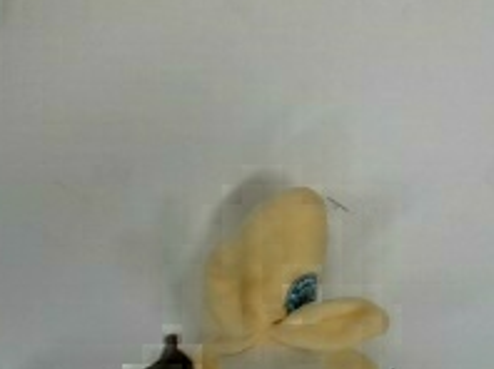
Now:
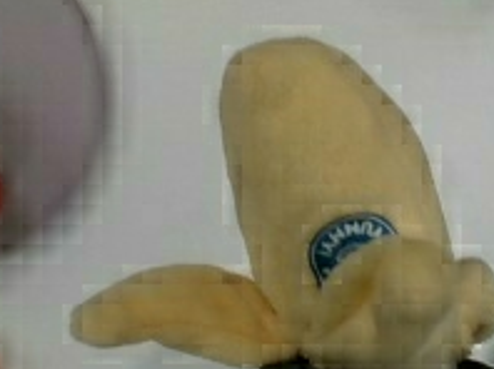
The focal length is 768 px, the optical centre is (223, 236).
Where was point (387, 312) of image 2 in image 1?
moved
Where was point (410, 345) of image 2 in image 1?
moved
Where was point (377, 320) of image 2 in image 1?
moved
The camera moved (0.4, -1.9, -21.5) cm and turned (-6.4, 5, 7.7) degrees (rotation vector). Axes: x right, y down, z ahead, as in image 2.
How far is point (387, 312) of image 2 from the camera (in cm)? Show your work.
Same point in image 1: it moved, so can't triangulate
Estimated depth ≈ 14.2 cm
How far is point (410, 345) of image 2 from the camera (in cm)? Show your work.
Same point in image 1: it moved, so can't triangulate
Estimated depth ≈ 14.2 cm
